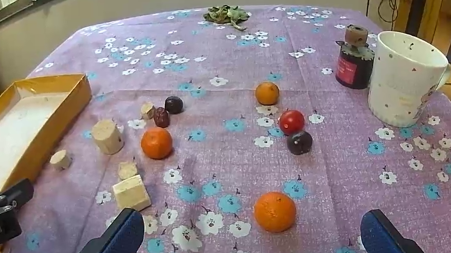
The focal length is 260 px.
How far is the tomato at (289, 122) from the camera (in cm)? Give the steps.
Actual size ≈ 2.9 cm
Opposite edges: (280, 127), (303, 116)
Size in pixels = √((303 - 280)² + (127 - 116)²) = 25 px
Depth = focal length × actual size / size in pixels = 260 × 2.9 / 25 = 30.2 cm
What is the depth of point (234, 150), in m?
0.29
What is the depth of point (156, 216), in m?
0.23
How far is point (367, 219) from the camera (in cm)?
10.1
